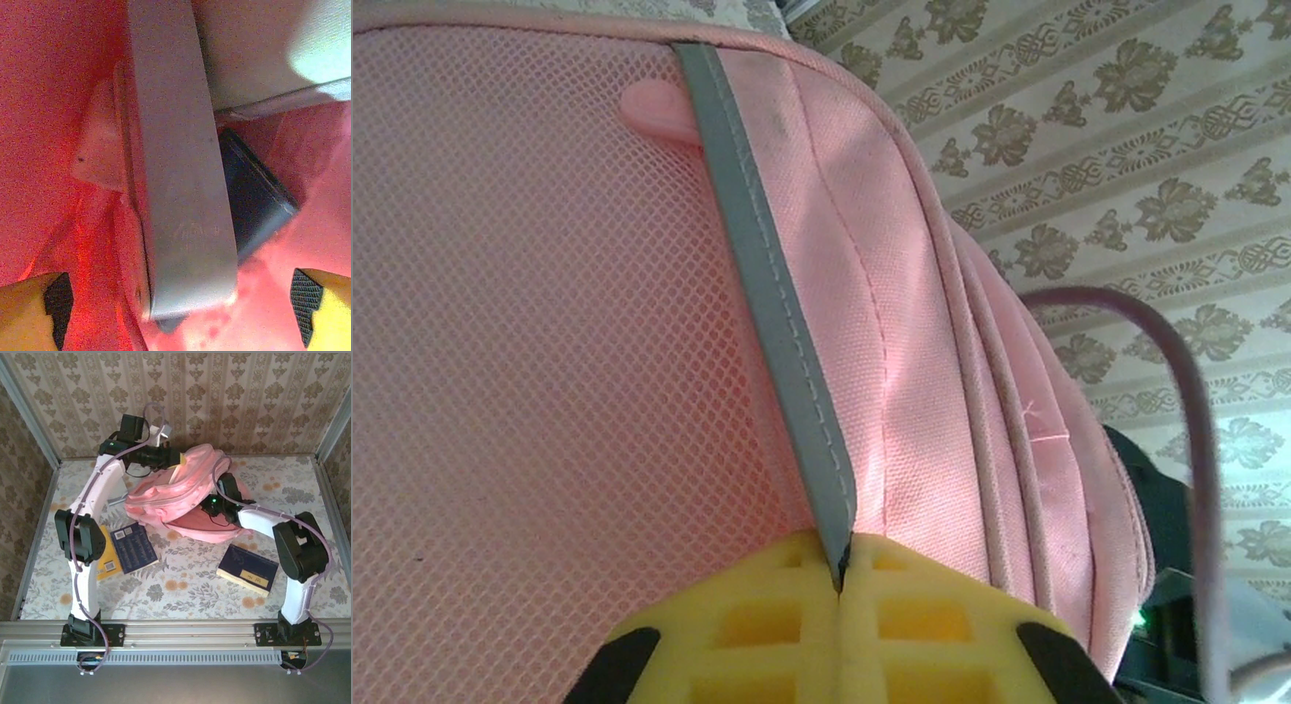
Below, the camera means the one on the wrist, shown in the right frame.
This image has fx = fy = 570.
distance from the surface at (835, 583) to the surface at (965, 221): 26.5 inches
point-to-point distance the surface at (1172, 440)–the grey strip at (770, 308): 28.9 inches
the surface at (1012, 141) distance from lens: 25.0 inches
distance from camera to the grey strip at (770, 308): 3.8 inches
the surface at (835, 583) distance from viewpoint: 2.9 inches
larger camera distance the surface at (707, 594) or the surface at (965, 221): the surface at (965, 221)
